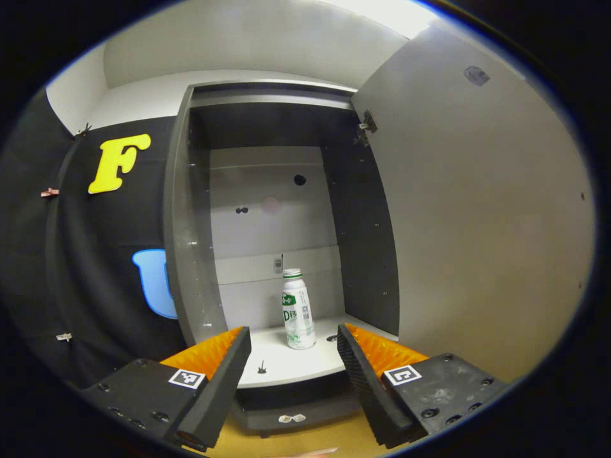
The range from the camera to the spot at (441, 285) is 247 millimeters.
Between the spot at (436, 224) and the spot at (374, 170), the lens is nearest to the spot at (436, 224).
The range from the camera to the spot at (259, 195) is 570 millimeters.
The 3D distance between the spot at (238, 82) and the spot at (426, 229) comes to 461 millimeters.
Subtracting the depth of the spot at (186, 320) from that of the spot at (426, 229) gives 64 millimeters.
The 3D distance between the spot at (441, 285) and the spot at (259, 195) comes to 511 millimeters.
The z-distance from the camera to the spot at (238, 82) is 293 millimeters.
